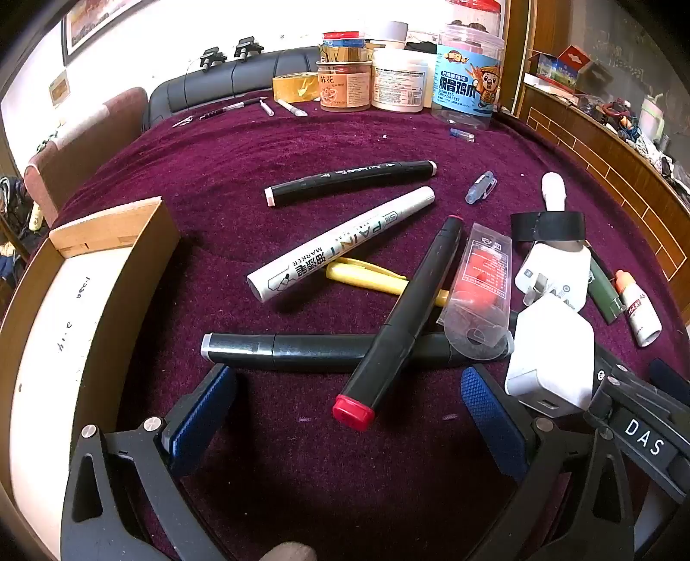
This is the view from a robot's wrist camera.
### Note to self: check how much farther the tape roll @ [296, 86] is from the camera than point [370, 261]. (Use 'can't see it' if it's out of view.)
About 8.2 inches

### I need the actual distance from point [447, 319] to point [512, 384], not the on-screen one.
About 1.7 inches

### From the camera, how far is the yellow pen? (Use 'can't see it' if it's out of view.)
About 5.2 inches

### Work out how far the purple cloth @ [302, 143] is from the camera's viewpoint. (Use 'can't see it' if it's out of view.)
About 9.8 inches

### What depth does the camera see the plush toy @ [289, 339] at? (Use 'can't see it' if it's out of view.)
can't see it

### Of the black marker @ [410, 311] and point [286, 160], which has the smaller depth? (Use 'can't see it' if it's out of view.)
The black marker @ [410, 311]

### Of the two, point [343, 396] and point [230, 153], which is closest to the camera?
Point [343, 396]

